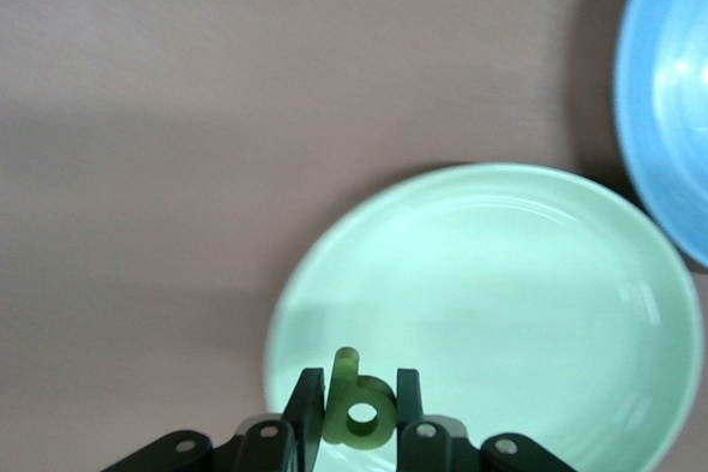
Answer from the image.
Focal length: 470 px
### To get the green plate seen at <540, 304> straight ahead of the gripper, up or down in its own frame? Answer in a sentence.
For pointing at the green plate seen at <540, 304>, the required vertical shift in the tool frame is up.

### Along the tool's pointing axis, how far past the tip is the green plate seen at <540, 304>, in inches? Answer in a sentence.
Only counting the approach direction, the green plate seen at <540, 304> is forward of the fingertip plane by 2.6 in.

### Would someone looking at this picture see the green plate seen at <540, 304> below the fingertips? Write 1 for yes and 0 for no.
0.

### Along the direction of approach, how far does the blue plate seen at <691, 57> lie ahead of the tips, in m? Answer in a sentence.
Along where the gripper points, the separation between its tips and the blue plate seen at <691, 57> is 0.048 m.

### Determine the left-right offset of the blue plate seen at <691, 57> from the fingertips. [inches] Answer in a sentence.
The side-to-side move that centers the gripper on the blue plate seen at <691, 57> is 5.6 in to the right.

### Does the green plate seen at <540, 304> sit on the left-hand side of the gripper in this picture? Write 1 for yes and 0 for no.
0

